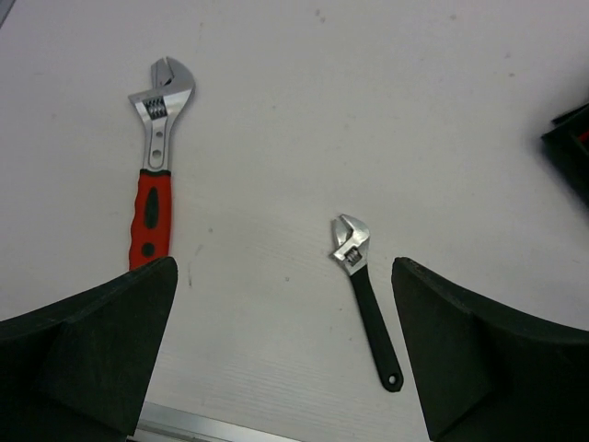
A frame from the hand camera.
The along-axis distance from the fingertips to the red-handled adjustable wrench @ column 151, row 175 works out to 17.6 centimetres.
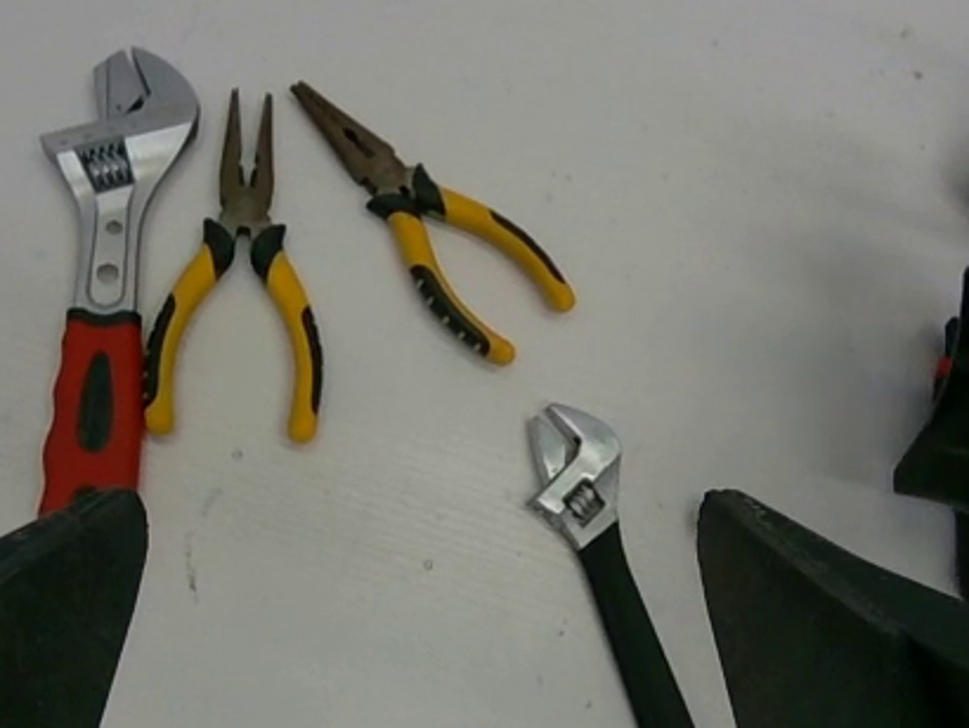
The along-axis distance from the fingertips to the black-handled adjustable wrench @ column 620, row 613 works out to 10.1 centimetres.
